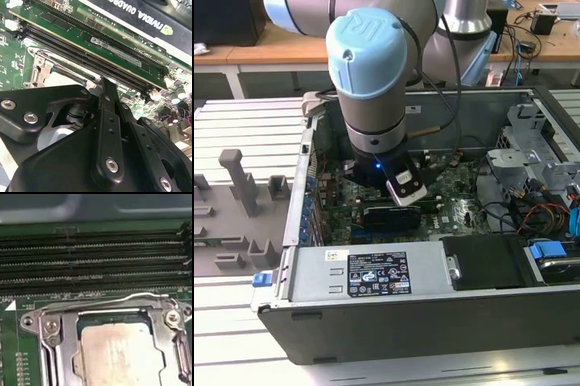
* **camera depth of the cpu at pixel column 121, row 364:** 19.1 cm
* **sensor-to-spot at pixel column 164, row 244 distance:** 22.8 cm
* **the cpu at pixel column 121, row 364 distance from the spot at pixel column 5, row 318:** 7.0 cm
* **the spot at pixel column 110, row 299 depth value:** 21.1 cm
